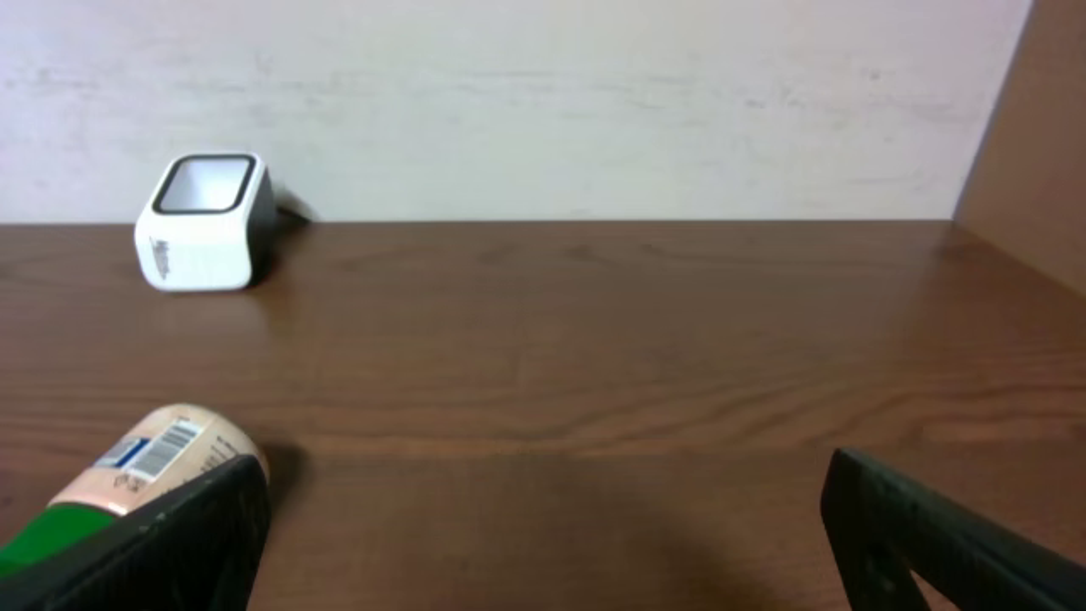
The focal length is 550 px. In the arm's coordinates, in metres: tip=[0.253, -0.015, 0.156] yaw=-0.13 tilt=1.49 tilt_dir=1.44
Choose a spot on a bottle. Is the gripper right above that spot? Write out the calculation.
Bottle: at (138, 484)
Spot straight below the gripper: below the image
Error right in the image ≈ -0.157 m
Error up in the image ≈ 0.085 m
Image right, in the arm's axes = (cos(yaw), sin(yaw)) = (cos(-0.13), sin(-0.13)) = (0.992, -0.130)
Image up, in the arm's axes = (-sin(yaw), cos(yaw)) = (0.130, 0.992)
Move = error right × image right + error up × image up = -0.157 × (0.992, -0.130) + 0.085 × (0.130, 0.992) = (-0.145, 0.105) m
Target = tip + move = (0.253, -0.015) + (-0.145, 0.105) = (0.108, 0.090) m
Distance to move = √((-0.145)² + 0.105²) = 0.179 m
Lined up (within 0.02 m)? 0.179 ≥ 0.02, so no
